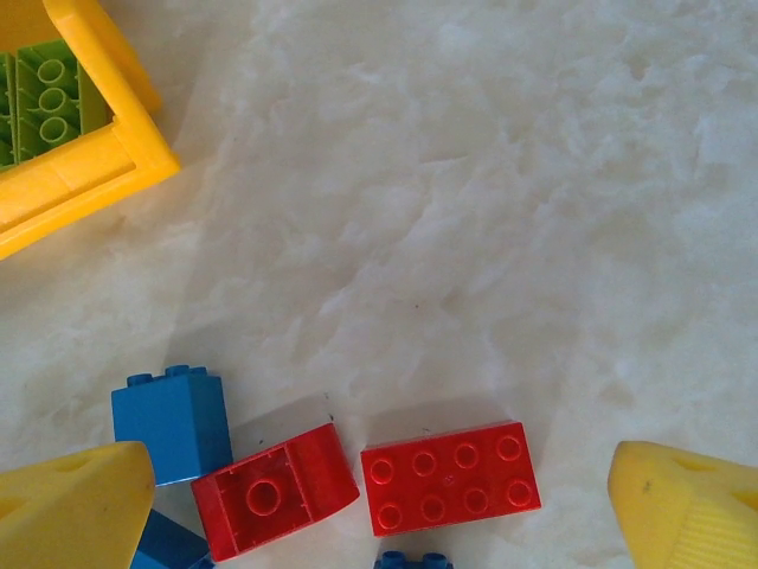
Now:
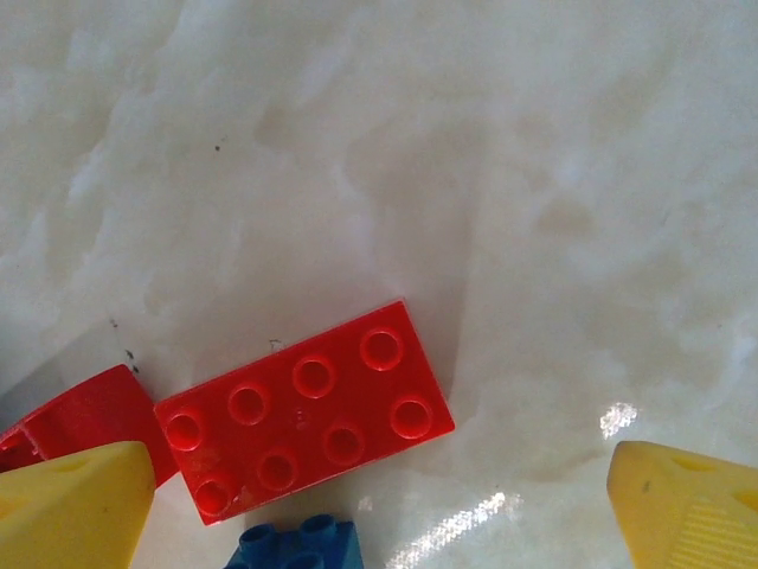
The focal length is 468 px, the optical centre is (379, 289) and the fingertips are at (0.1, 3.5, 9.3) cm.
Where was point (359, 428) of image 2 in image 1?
[487, 493]
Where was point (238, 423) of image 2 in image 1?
[415, 473]
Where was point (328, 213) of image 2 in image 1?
[475, 359]
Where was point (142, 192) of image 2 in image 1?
[364, 321]
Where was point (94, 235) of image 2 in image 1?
[328, 339]
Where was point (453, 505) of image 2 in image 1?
[521, 568]
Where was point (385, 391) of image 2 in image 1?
[506, 474]
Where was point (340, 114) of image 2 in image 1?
[493, 303]
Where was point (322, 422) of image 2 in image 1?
[465, 484]
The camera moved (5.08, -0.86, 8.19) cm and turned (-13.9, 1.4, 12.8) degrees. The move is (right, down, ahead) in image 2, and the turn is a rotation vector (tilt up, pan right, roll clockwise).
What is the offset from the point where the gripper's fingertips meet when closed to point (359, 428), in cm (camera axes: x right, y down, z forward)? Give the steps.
Same point in image 1: (487, 493)
Lens distortion: small
Corrected for the turn = (487, 493) rotated by (13.9, -1.4, -12.8) degrees = (496, 344)
Shift in x = 496 - 359 = 137 px
Pixels from centre = 496 - 379 = 117 px
Depth = (focal length * move right - pixels from centre * move ahead) / shift = (468 * 5.08 - 117 * 8.19) / 137 = (2377.44 - 958.23) / 137 = 1419.21 / 137 = 10.4 cm
Right of the camera = (x - centre x) * depth / focal length = (359 - 379) * 10.4 / 468 = -0.4 cm
Down from the camera = (y - centre y) * depth / focal length = (428 - 289) * 10.4 / 468 = 3.1 cm
Offset = (right, down, depth) - fingertips = (-0.4, 3.1, 10.4) - (0.1, 3.5, 9.3) = (-0.5, -0.4, 1.1) cm
Between the fingers? maybe
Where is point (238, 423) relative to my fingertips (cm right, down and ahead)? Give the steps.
Same point in image 1: (415, 473)
Lens distortion: small
Corrected for the turn = (415, 473) rotated by (13.9, -1.4, -12.8) degrees = (427, 341)
Shift in x = 427 - 238 = 189 px
Pixels from centre = 427 - 379 = 48 px
Depth = (focal length * move right - pixels from centre * move ahead) / shift = (468 * 5.08 - 48 * 8.19) / 189 = (2377.44 - 393.12) / 189 = 1984.32 / 189 = 10.5 cm
Right of the camera = (x - centre x) * depth / focal length = (238 - 379) * 10.5 / 468 = -3.2 cm
Down from the camera = (y - centre y) * depth / focal length = (423 - 289) * 10.5 / 468 = 3.0 cm
Offset = (right, down, depth) - fingertips = (-3.2, 3.0, 10.5) - (0.1, 3.5, 9.3) = (-3.3, -0.5, 1.2) cm
Between the fingers? maybe
